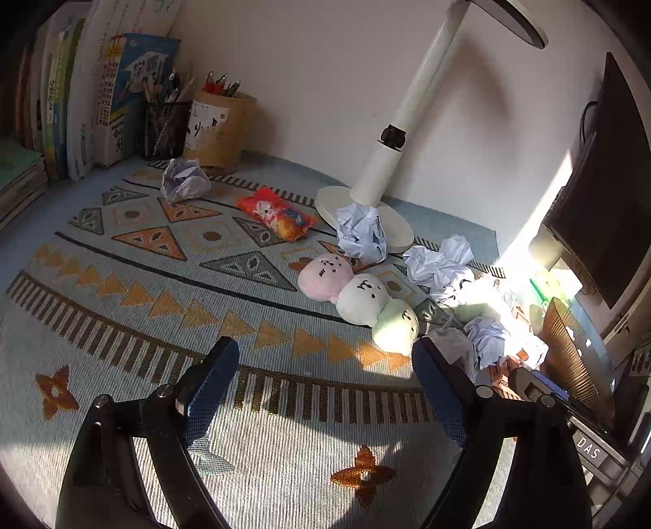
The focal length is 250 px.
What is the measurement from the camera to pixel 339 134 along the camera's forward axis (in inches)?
14.60

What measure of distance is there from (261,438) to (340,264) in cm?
14.6

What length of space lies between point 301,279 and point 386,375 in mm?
103

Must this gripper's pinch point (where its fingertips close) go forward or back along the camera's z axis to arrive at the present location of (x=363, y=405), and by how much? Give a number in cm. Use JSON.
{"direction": "forward", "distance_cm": 2.2}

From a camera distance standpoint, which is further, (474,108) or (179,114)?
(474,108)

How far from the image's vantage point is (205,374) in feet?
0.258

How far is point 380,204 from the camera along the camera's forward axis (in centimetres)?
39.7

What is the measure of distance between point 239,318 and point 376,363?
110mm

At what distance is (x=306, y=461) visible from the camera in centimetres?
11.2

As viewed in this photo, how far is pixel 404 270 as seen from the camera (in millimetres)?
303

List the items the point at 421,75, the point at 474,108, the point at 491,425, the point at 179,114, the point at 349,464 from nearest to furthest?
the point at 491,425 < the point at 349,464 < the point at 421,75 < the point at 179,114 < the point at 474,108

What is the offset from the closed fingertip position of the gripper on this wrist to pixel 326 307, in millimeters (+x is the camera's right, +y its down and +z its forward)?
(4, -5, 80)

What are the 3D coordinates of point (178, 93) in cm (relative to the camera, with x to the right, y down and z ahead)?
(-22.4, -27.7, 26.6)

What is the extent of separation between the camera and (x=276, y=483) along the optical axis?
9.7 centimetres

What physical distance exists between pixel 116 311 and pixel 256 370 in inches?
4.30

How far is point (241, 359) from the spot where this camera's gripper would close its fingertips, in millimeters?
59

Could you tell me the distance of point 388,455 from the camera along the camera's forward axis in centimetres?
12.7

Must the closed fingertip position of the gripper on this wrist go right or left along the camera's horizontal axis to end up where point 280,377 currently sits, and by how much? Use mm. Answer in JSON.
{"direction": "left", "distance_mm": 27}

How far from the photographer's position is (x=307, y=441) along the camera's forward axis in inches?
4.82

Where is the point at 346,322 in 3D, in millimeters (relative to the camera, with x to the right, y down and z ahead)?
(20, 42, 206)

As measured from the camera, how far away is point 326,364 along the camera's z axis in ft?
0.552

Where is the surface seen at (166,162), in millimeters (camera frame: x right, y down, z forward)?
(-241, -169, 304)

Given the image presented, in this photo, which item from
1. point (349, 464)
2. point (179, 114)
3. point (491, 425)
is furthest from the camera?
point (179, 114)

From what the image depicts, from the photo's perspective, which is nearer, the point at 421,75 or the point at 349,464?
the point at 349,464

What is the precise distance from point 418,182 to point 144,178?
44.8 cm

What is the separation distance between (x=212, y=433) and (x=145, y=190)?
0.277 metres

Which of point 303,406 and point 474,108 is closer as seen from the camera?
point 303,406
